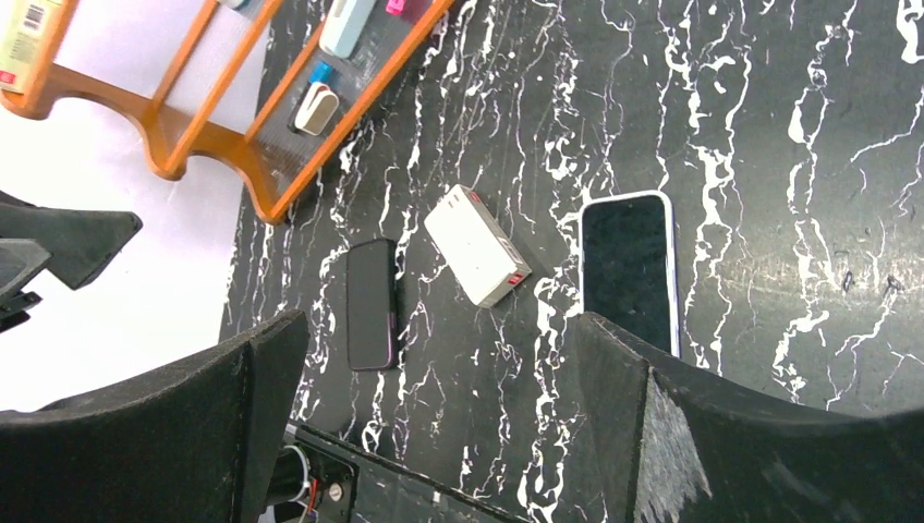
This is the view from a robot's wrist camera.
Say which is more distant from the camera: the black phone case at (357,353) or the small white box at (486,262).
black phone case
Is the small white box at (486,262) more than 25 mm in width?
Yes.
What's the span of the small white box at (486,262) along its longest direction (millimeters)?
115
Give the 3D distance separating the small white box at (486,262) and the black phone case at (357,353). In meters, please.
0.223
